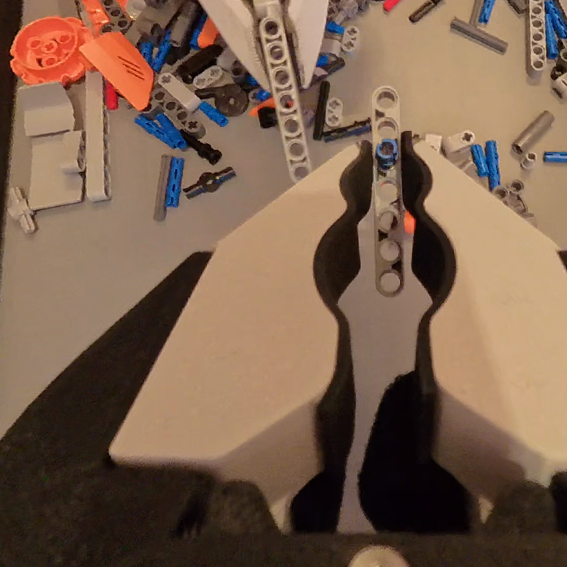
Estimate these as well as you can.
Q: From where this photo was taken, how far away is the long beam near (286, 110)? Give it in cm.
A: The long beam near (286, 110) sits 17.9 cm from the camera.
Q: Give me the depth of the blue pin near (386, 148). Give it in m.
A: The blue pin near (386, 148) sits 0.138 m from the camera.
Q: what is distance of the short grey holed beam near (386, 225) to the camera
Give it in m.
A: From the lens, the short grey holed beam near (386, 225) is about 0.140 m away.
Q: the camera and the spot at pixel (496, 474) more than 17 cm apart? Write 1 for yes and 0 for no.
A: 0
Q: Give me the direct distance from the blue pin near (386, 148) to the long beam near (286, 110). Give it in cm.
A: The direct distance between the blue pin near (386, 148) and the long beam near (286, 110) works out to 5.3 cm.
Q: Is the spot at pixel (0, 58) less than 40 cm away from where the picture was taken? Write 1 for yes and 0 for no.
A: 1
